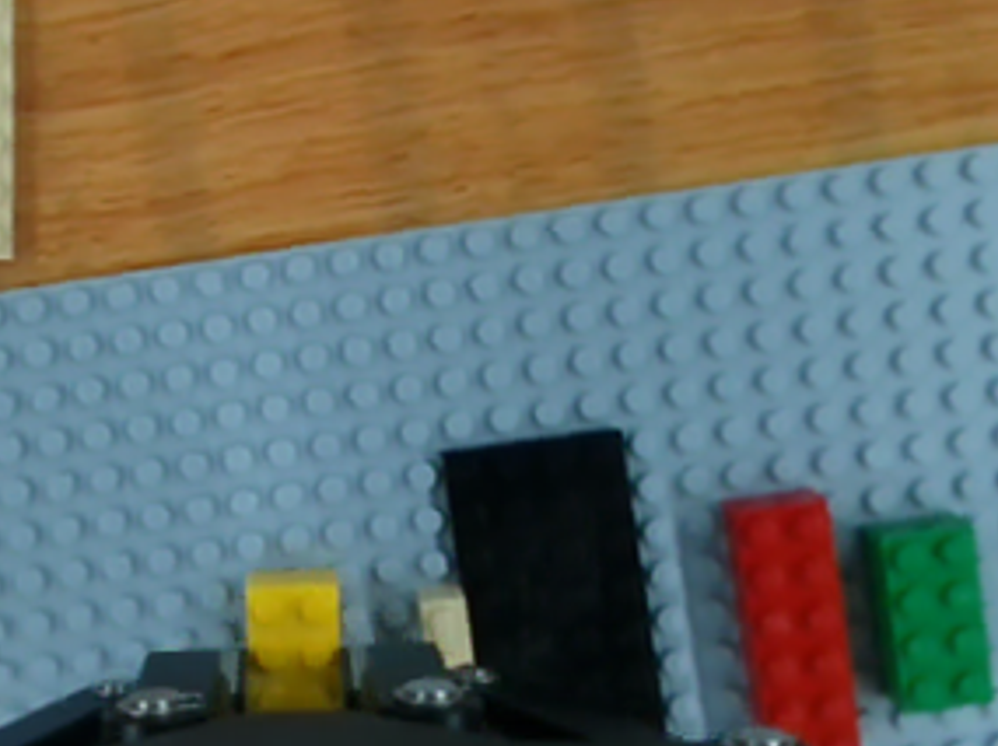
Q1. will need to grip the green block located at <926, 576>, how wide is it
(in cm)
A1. That'd be about 1.8 cm.

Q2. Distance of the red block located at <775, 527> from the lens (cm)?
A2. Roughly 27.4 cm.

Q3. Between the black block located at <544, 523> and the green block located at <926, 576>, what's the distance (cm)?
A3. Looks like 6.5 cm.

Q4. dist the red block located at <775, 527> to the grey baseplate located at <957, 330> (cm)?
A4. About 4.9 cm, straight-line.

